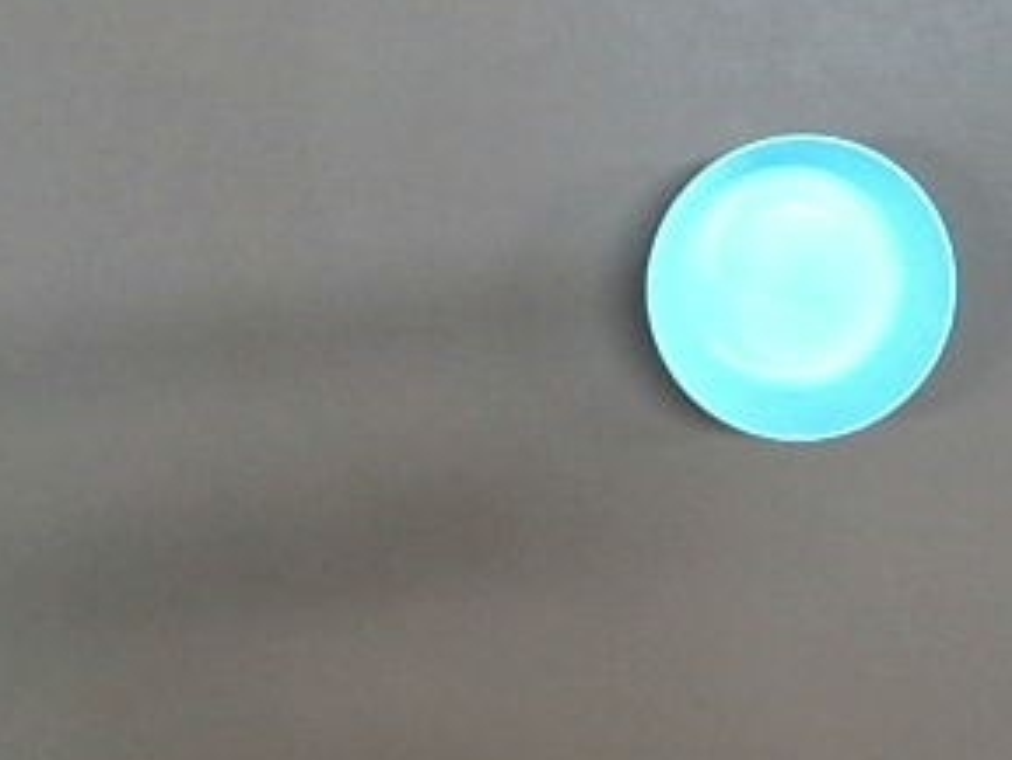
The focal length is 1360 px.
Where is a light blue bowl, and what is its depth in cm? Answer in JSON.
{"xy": [803, 260], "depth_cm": 55.3}
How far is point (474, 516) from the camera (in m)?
0.588
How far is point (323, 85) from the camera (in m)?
0.564
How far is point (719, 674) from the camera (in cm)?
59.3
